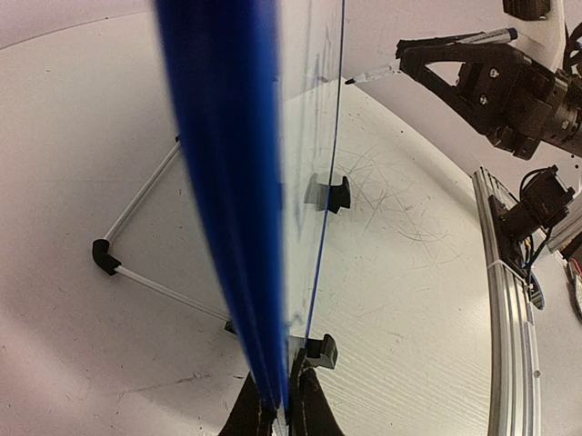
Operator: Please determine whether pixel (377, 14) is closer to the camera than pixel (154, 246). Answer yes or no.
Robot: no
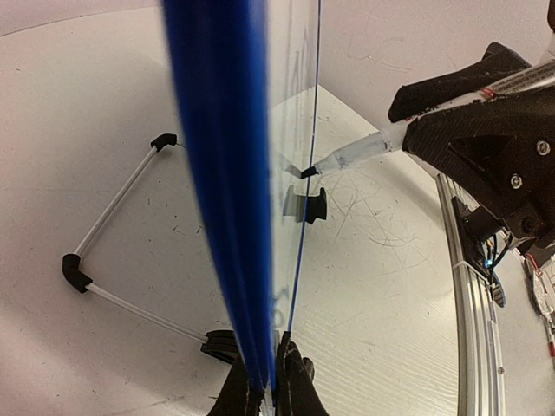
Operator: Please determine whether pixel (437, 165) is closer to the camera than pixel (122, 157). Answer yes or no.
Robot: yes
